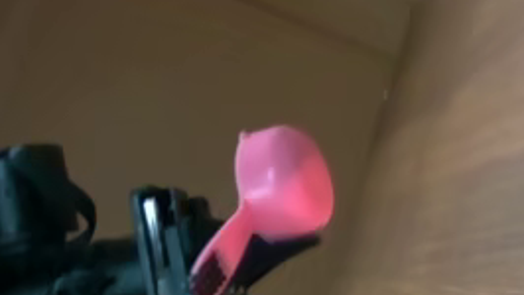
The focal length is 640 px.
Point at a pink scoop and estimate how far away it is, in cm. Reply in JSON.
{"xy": [282, 213], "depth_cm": 36.3}
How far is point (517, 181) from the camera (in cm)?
52.6
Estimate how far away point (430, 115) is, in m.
0.801
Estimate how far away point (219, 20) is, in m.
1.018
